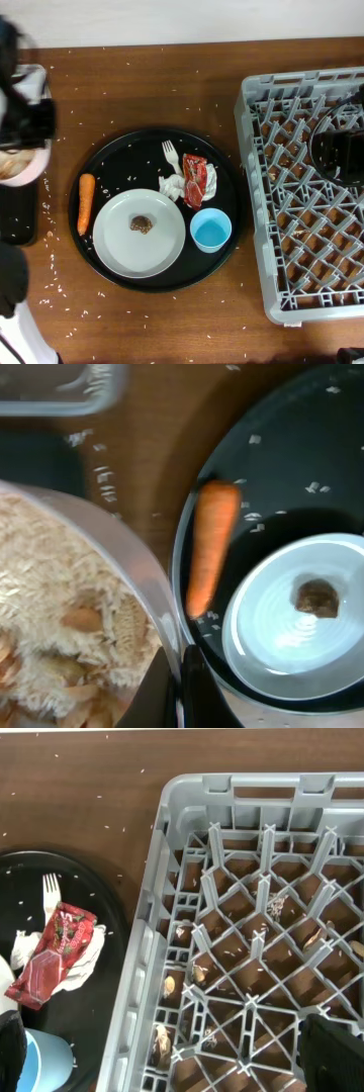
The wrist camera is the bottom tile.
- Say how far the tool tip is from the rack grid at column 363, row 946.
(1) 19.7 inches
(2) 12.0 inches
- (2) 12.0 inches
